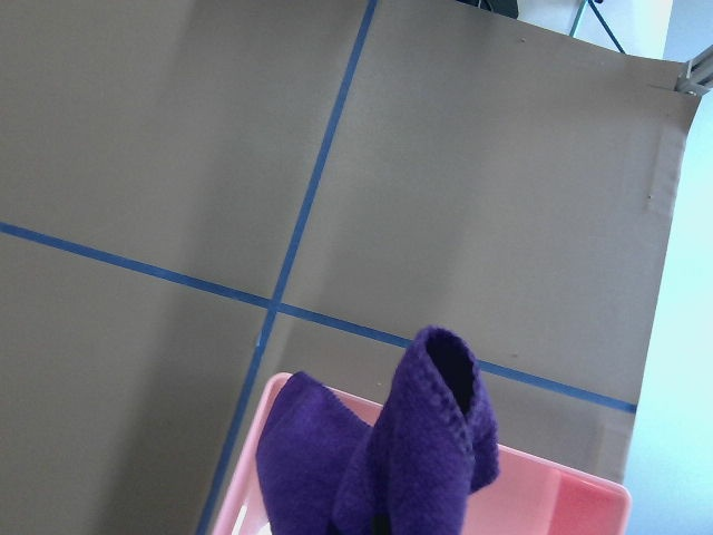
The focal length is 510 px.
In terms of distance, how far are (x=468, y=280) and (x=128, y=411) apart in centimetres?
36.7

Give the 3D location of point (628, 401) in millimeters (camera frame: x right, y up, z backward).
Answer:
(288, -144, -547)

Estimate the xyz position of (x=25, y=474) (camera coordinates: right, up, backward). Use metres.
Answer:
(-0.314, -0.197, -0.483)

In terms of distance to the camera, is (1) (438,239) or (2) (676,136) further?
(2) (676,136)

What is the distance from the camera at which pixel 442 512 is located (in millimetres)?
137

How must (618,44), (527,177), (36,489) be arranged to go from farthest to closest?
(618,44)
(527,177)
(36,489)

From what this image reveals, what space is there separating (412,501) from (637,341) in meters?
0.508

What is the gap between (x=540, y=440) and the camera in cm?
53.2

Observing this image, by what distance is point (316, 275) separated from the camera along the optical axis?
0.537 m

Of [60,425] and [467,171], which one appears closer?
[60,425]

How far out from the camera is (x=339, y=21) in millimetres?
583

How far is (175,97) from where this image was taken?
0.553 m

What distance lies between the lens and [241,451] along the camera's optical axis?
1.652 ft

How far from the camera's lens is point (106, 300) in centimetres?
51.4

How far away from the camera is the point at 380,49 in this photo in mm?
582

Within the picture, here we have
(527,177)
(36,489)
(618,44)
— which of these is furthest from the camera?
(618,44)

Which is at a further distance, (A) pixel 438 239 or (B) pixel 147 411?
(A) pixel 438 239

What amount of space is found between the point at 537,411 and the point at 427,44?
1.386 ft

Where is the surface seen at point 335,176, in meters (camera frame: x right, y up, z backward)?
(-0.024, 0.096, -0.555)

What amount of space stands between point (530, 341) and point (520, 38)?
349mm

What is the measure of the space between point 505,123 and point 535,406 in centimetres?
31.1

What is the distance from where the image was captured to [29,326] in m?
0.504

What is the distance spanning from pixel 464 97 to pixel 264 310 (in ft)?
1.062
